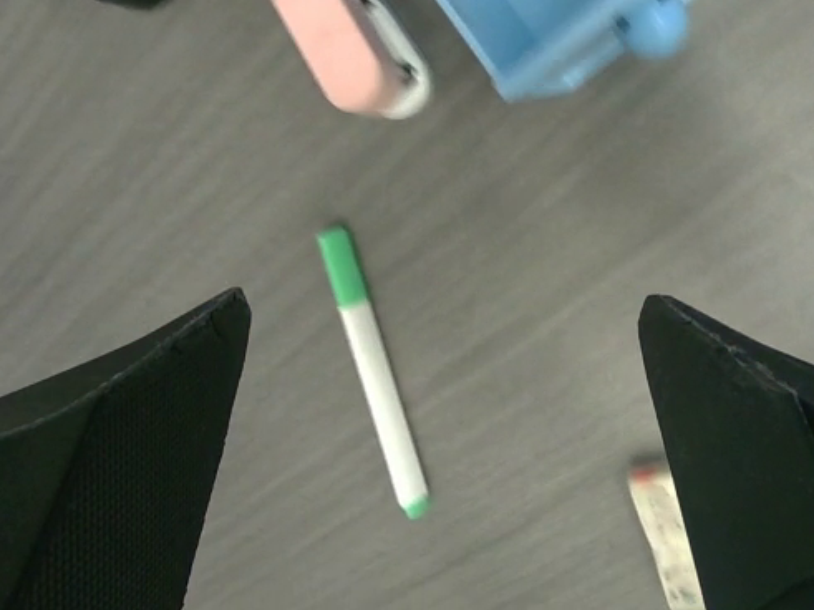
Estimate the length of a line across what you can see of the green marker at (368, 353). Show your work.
True span: about 12.4 cm
Endpoints: (330, 227), (419, 516)
Span in the image = sqrt((419 - 330)^2 + (516 - 227)^2) = 302 px
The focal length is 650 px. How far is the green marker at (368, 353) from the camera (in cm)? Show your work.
Depth = focal length * true span / span in the image = 650 * 12.4 / 302 = 26.7 cm
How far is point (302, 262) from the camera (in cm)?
27.2
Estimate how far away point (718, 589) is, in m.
0.108
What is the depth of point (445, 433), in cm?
26.6
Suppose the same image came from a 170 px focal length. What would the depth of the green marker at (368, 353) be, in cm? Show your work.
Depth = focal length * true span / span in the image = 170 * 12.4 / 302 = 7.0 cm
